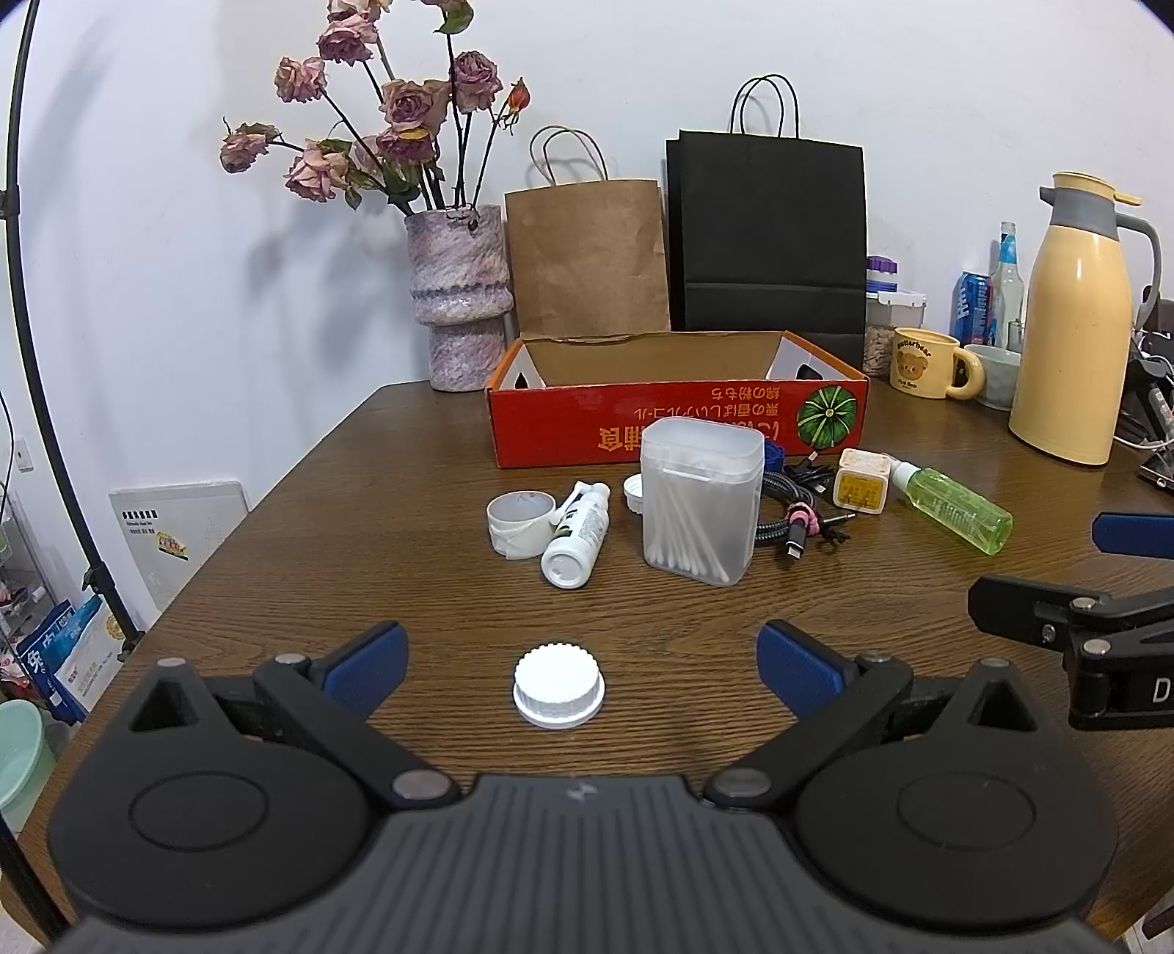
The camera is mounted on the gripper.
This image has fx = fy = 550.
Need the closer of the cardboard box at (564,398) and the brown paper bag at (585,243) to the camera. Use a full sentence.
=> Between the cardboard box at (564,398) and the brown paper bag at (585,243), the one that comes first in depth is the cardboard box.
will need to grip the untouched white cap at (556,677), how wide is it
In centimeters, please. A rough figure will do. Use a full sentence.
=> The width of the untouched white cap at (556,677) is 4 cm.
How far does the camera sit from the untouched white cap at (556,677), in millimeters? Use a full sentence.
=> The depth of the untouched white cap at (556,677) is 231 mm.
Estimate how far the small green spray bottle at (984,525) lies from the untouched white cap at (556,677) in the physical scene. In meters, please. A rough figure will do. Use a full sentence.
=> Between the untouched white cap at (556,677) and the small green spray bottle at (984,525), the distance is 0.30 m.
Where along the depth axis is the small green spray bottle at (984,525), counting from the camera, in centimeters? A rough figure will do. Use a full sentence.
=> In this image, the depth of the small green spray bottle at (984,525) is roughly 30 cm.
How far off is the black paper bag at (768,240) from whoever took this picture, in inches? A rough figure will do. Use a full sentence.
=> The estimated depth of the black paper bag at (768,240) from the camera is 24 in.
